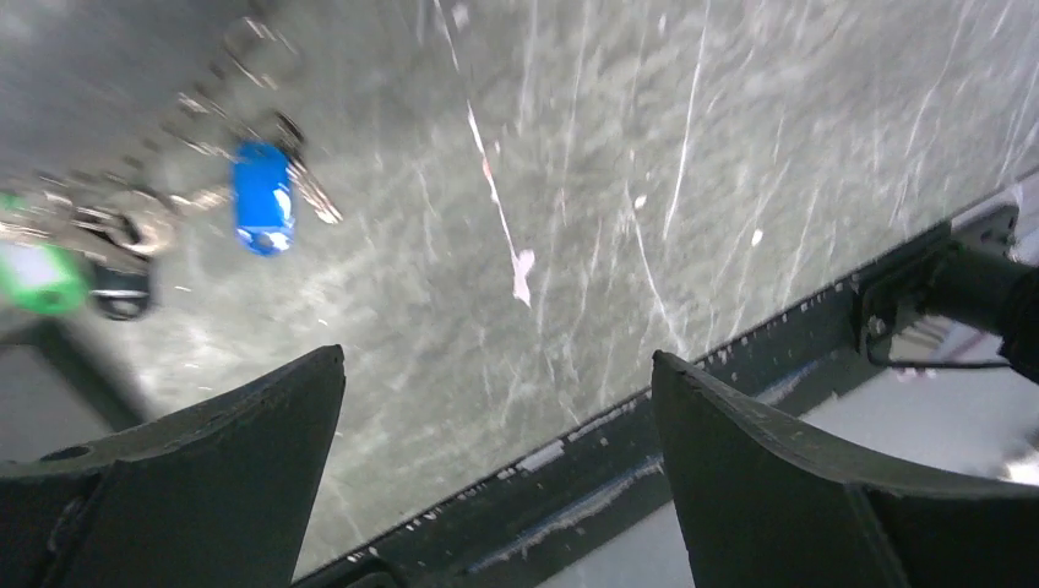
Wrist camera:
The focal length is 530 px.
### Quick one: depth of the blue key?
(a) 227 millimetres
(b) 110 millimetres
(c) 467 millimetres
a

### Along whichever side is longest, how long is the blue key?
(a) 27 millimetres
(b) 48 millimetres
b

